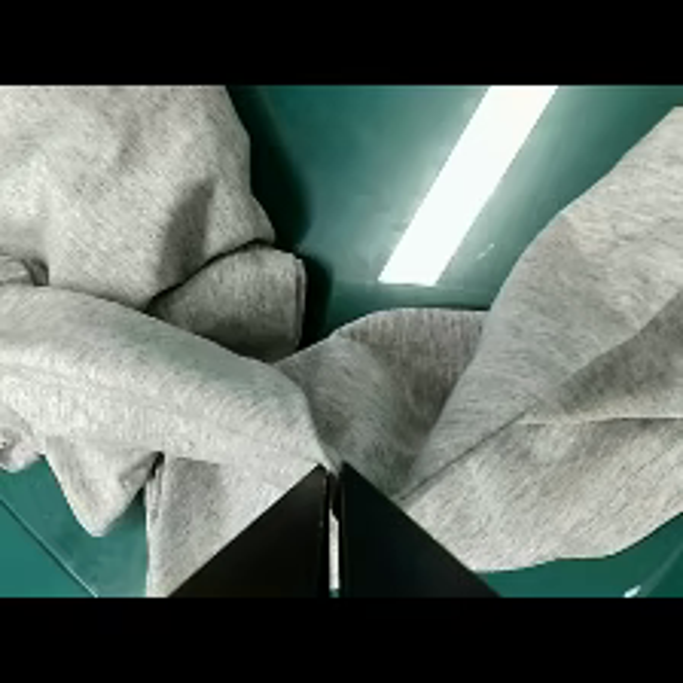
### From where the camera is, is the point at x=529, y=214 the more distant one compared to the point at x=254, y=538? (yes/no)
Yes

### Which is closer: the point at x=382, y=544, the point at x=486, y=147?
The point at x=382, y=544

### the point at x=422, y=538 vs the point at x=464, y=196, which is further away
The point at x=464, y=196

### Camera distance of the point at x=602, y=397? Measure in m.
About 0.226 m

